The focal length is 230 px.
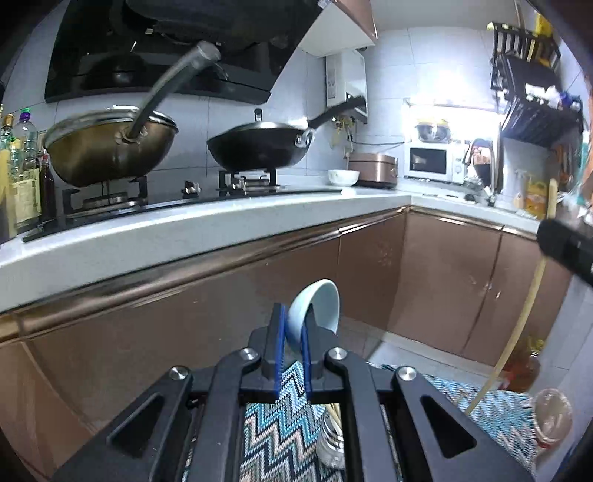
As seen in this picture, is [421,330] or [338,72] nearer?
[421,330]

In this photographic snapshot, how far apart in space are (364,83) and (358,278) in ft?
4.64

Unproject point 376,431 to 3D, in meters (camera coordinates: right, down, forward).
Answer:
(0.022, 0.048, 0.043)

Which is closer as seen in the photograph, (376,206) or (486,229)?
(376,206)

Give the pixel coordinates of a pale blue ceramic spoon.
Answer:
(319, 304)

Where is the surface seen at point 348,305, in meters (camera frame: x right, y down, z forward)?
(0.152, 0.155, 0.607)

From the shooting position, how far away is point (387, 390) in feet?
0.21

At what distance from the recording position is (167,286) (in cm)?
22.5

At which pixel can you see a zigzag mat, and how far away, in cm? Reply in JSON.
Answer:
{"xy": [274, 423], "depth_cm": 30.6}

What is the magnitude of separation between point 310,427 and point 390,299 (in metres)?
0.82

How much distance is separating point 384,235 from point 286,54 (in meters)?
0.80

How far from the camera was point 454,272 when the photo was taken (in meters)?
0.82

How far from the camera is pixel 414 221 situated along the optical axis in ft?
2.98

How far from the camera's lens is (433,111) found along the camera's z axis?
113.9 cm

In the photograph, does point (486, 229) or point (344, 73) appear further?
point (344, 73)

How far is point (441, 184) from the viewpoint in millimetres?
1198

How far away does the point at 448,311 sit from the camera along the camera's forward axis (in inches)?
33.82

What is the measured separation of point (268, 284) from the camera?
349 mm

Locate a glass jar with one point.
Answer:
[332,445]

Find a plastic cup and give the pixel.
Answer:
[552, 419]

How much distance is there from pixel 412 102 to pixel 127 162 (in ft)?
5.54
